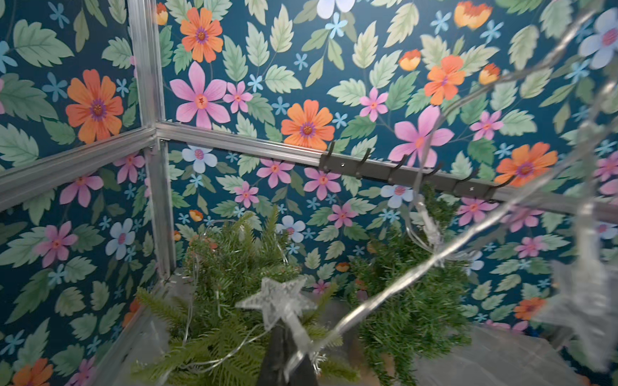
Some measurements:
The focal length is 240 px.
farther object (the spot at pixel x=498, y=340 | the spot at pixel x=543, y=62): The spot at pixel x=498, y=340.
the spot at pixel x=216, y=364 range from camera: 18.5 cm.
depth at the spot at pixel x=212, y=202: 63.4 cm.
depth at the spot at pixel x=205, y=88: 52.0 cm.
depth at the spot at pixel x=388, y=127: 55.7 cm.
